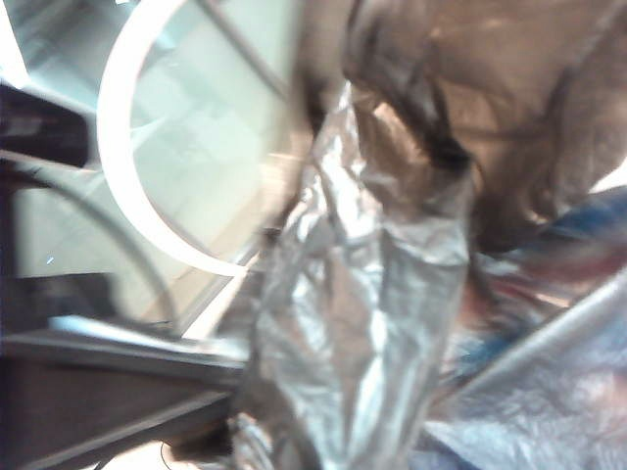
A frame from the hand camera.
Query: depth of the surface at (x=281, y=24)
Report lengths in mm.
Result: 2703 mm
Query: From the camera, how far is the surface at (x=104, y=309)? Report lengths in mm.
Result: 151 mm
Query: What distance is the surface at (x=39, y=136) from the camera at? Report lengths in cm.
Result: 15.3 cm
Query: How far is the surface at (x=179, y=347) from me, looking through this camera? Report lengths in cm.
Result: 11.7 cm
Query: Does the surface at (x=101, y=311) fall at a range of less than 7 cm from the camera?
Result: No
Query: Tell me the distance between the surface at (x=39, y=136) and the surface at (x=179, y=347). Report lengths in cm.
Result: 9.3 cm
